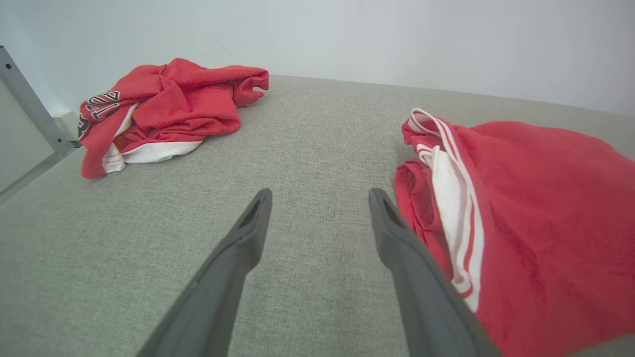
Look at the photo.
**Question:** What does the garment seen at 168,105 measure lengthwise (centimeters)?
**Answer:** I'd put the garment seen at 168,105 at 20.4 centimeters.

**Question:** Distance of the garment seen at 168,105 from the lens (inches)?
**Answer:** I'd estimate 9.2 inches.

